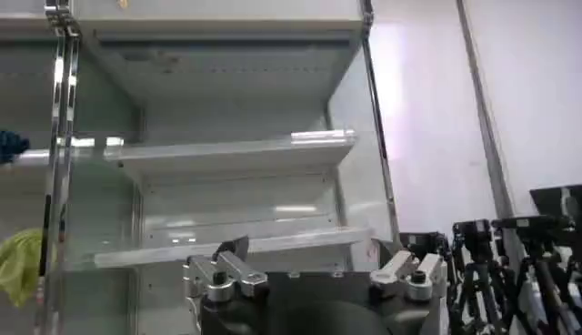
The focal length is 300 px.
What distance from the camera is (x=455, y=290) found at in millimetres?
1030

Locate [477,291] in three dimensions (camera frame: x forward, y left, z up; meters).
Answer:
(1.158, -0.723, -0.467)

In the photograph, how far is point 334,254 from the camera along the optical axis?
1.348m

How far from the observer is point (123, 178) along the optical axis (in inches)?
46.75

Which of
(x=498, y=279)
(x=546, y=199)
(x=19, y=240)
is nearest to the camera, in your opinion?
(x=19, y=240)

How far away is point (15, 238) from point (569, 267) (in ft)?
6.662

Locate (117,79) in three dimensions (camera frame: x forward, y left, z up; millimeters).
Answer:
(1175, 687, 362)

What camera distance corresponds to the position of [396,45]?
6.282ft

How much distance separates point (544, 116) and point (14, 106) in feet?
9.334

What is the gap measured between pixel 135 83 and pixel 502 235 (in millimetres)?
1816

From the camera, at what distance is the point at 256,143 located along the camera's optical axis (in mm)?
1077

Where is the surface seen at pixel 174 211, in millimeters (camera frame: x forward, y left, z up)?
(1316, 518, -176)

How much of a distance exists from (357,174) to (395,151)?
68.6cm

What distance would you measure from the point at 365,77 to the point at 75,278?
1.087m

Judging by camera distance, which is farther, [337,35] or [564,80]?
[564,80]

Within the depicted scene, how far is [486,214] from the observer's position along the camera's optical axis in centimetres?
180.0

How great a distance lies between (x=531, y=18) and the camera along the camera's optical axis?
2.139m

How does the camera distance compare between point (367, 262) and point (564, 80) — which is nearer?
point (367, 262)

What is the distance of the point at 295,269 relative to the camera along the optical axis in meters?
1.310

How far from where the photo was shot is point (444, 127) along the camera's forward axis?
1849 millimetres

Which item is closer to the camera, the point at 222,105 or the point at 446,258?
the point at 446,258

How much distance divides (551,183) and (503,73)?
0.780 metres

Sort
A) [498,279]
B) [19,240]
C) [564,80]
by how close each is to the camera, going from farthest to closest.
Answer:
[564,80] > [498,279] > [19,240]
